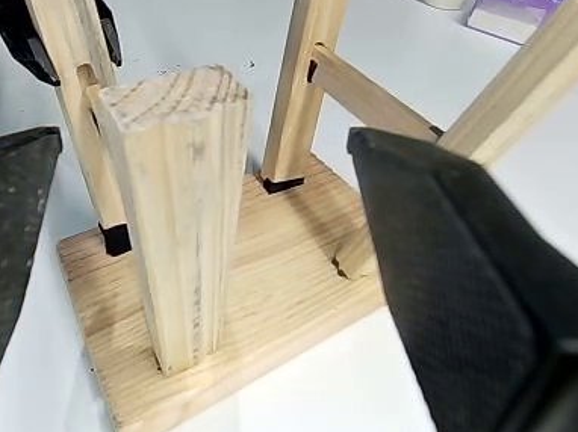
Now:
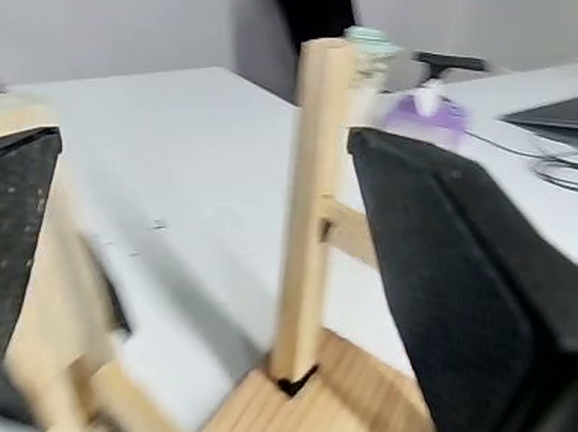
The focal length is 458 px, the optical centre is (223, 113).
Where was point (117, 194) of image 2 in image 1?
[218, 40]
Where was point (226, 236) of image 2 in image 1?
hidden
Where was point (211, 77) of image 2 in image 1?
out of view
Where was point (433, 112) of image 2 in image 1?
out of view
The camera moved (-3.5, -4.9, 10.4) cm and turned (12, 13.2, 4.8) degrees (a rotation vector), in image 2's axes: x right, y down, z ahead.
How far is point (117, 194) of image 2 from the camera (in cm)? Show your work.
Match in image 1: (218, 40)
Lens distortion: small
Without the rotation = (218, 40) rotated by (-12, -13.2, -4.8) degrees = (108, 141)
Shift in y = 141 − 194 = -53 px
Pixels from centre = 141 − 113 = 28 px
Depth = (focal length × move down − pixels from centre × move ahead) / shift = (458 × (-4.9) − 28 × 10.4) / (-53) = (-2244.2 − 291.2) / (-53) = -2535.4 / (-53) = 47.8 cm
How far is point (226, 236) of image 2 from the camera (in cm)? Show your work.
Match in image 1: hidden, so can't triangulate
Depth by eye ≈ 43.7 cm
